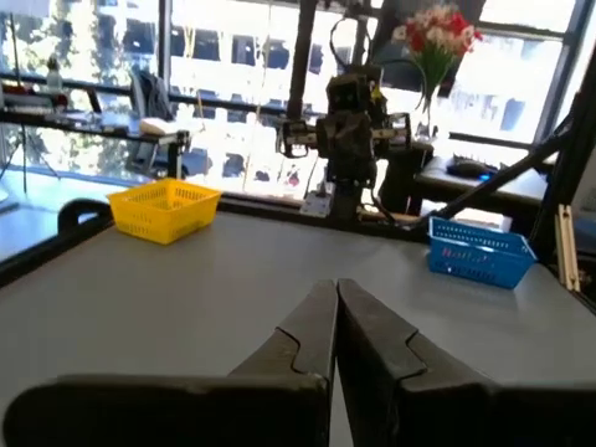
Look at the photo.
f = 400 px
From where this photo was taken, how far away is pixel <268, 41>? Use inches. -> around 122.5 in
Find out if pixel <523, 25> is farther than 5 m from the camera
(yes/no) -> no
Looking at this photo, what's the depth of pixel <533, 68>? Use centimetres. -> around 303.0 cm
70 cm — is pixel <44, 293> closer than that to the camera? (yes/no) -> yes
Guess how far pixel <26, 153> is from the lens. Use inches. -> around 132.8 in
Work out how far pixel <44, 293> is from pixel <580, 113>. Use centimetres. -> around 79.9 cm
